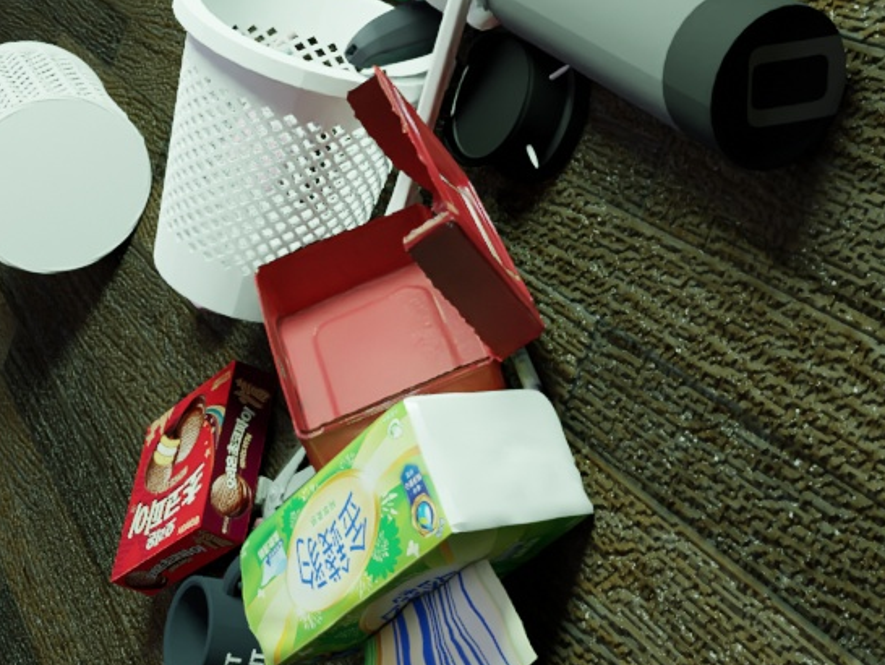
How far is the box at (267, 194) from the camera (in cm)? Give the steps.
Edges: (247, 61), (247, 322)
Physical size ≈ 21.6 cm
Size in the image = 322 − 61 = 261 px
Focal length ≈ 1490 px
Depth = focal length × physical size ÷ size in the image = 1490 × 21.6 ÷ 261 = 123.3 cm
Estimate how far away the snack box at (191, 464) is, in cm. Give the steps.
Edges: (229, 364), (173, 584)
Physical size ≈ 17.4 cm
Size in the image = √((229 − 173)² + (584 − 364)²) = 227 px
Depth = focal length × physical size ÷ size in the image = 1490 × 17.4 ÷ 227 = 114.2 cm
